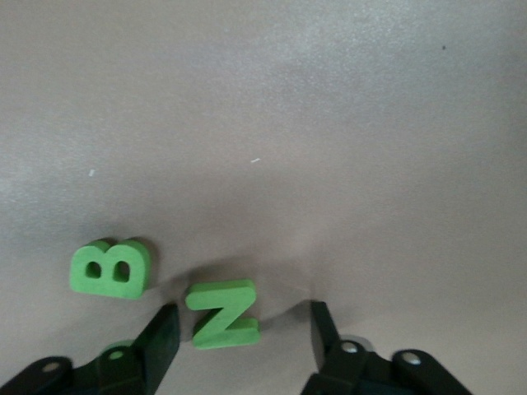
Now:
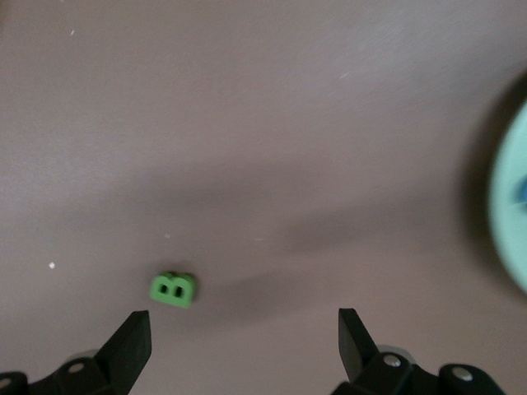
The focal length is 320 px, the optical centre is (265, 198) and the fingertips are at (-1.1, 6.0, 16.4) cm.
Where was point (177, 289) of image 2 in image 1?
[121, 268]
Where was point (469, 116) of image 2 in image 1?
out of view
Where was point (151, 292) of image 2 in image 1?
[73, 279]
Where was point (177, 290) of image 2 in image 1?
[121, 268]
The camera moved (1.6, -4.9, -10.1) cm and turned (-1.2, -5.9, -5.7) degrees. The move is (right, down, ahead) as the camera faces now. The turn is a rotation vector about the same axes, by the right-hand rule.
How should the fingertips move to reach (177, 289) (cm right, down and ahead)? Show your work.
In image 1: (121, 268)
Lens distortion: small
With the camera's turn undone = (121, 268) rotated by (1.2, 5.9, 5.7) degrees = (154, 246)
Disparity in y = 246 - 289 = -43 px
Pixels from centre = 246 - 198 = 48 px
Depth = (focal length * move down - pixels from centre * move ahead) / disparity = (320 * (-4.9) - 48 * (-10.1)) / (-43) = (-1568 - (-484.8)) / (-43) = -1083.2 / (-43) = 25.2 cm
Right of the camera = (x - centre x) * depth / focal length = (177 - 265) * 25.2 / 320 = -6.9 cm
Down from the camera = (y - centre y) * depth / focal length = (289 - 198) * 25.2 / 320 = 7.2 cm
From the fingertips = (right, down, depth) - fingertips = (-6.9, 7.2, 25.2) - (-1.1, 6.0, 16.4) = (-5.8, 1.2, 8.8) cm
Between the fingers? no
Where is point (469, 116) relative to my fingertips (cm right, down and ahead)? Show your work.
In image 1: out of view, so can't triangulate
Depth by eye ≈ 21.1 cm
Right of the camera ≈ 13.7 cm
Down from the camera ≈ -5.5 cm
From the fingertips = (right, down, depth) - fingertips = (13.7, -5.5, 21.1) - (-1.1, 6.0, 16.4) = (14.8, -11.5, 4.7) cm
Between the fingers? no
